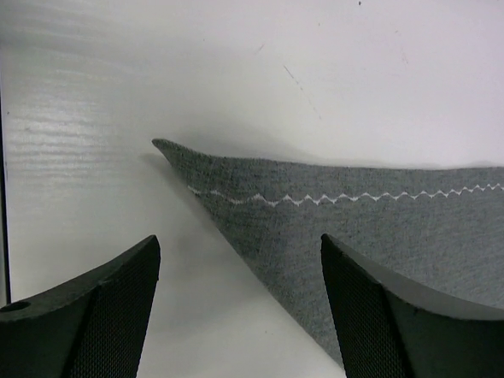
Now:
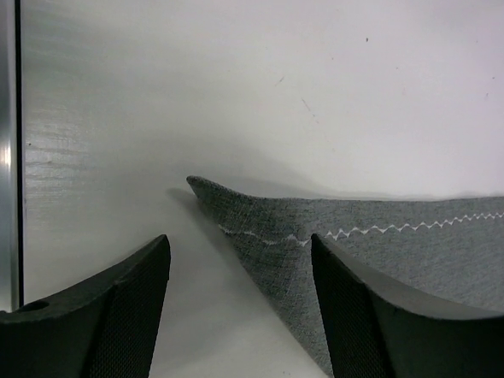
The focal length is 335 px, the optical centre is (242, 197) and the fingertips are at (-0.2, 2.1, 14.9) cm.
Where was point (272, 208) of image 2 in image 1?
[233, 167]
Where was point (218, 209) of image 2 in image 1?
[183, 170]
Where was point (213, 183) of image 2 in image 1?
[175, 144]
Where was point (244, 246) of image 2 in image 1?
[213, 206]
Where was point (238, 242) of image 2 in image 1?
[207, 202]
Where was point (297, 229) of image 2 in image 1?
[264, 189]
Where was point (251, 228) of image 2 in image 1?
[216, 188]
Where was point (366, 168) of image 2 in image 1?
[356, 134]
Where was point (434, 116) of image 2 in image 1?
[439, 82]
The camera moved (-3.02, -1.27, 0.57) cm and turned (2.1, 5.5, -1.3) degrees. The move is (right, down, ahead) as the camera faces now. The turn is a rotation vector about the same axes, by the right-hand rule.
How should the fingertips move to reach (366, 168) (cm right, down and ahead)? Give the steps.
Same point in image 1: (356, 134)
Lens distortion: small
Without the rotation = (356, 134) rotated by (-2.1, -5.5, 1.3) degrees = (322, 150)
Parallax in x = 322 - 366 = -44 px
Pixels from centre = 322 - 242 = 80 px
Depth = (focal length * move right - pixels from centre * move ahead) / parallax = (335 * (-3.02) - 80 * 0.57) / (-44) = (-1011.7 - 45.6) / (-44) = -1057.3 / (-44) = 24.0 cm
Right of the camera = (x - centre x) * depth / focal length = (366 - 242) * 24.0 / 335 = 8.9 cm
Down from the camera = (y - centre y) * depth / focal length = (168 - 197) * 24.0 / 335 = -2.1 cm
Offset = (right, down, depth) - fingertips = (8.9, -2.1, 24.0) - (-0.2, 2.1, 14.9) = (9.1, -4.2, 9.1) cm
Would closing now pinch that exact spot? no
